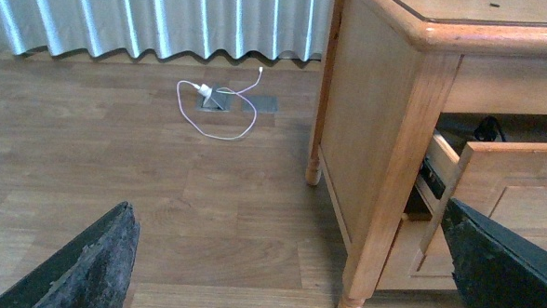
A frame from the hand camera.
Q: Which way should the end effector shift to line up with the drawer at (498,177), left or right?
A: Right.
Q: Report the distance the drawer at (498,177) lies ahead of the fingertips along the gripper's heading.
A: 216 mm.
